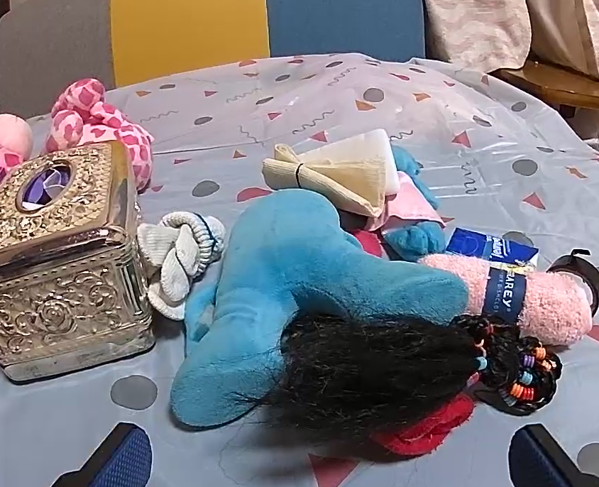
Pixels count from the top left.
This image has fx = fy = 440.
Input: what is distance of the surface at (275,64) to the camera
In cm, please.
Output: 81.9 centimetres
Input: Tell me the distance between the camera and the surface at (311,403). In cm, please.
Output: 17.9 centimetres
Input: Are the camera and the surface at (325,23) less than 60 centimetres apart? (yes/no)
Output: No
